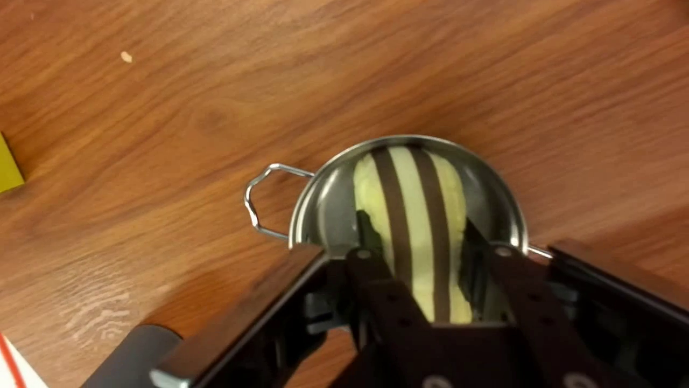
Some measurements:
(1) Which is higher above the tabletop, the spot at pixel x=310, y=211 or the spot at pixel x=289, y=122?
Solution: spot at pixel x=310, y=211
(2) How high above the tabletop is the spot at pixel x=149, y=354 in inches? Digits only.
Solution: 0.9
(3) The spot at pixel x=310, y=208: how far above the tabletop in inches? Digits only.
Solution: 1.0
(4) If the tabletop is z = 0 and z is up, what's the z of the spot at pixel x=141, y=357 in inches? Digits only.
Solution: 1.0
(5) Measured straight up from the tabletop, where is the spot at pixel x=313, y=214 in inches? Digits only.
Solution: 1.0
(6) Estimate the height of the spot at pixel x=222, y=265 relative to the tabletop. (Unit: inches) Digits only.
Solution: 0.0
